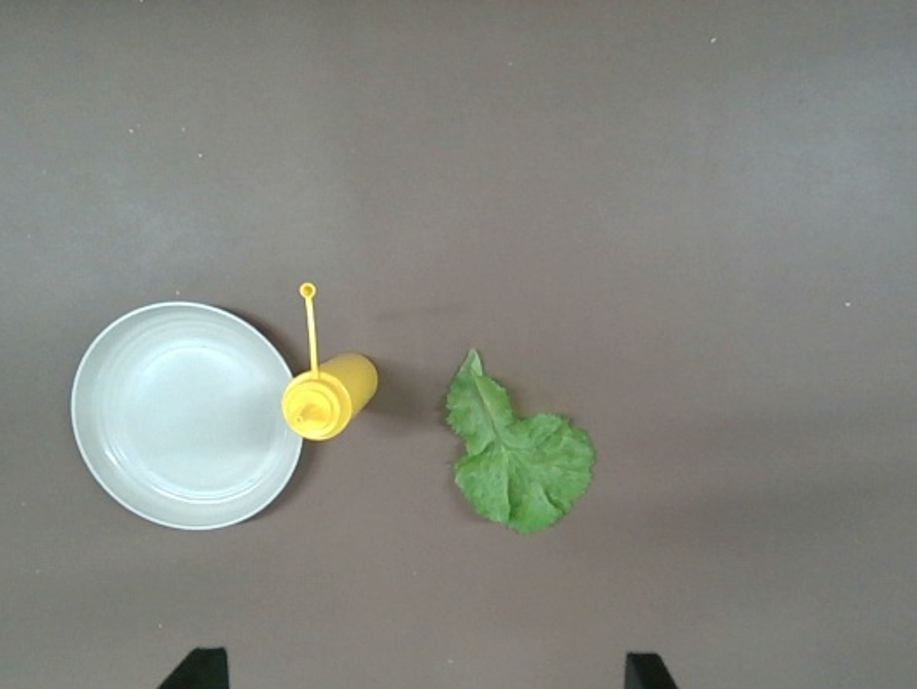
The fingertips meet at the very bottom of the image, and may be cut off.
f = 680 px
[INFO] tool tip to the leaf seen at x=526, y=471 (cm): 44.3
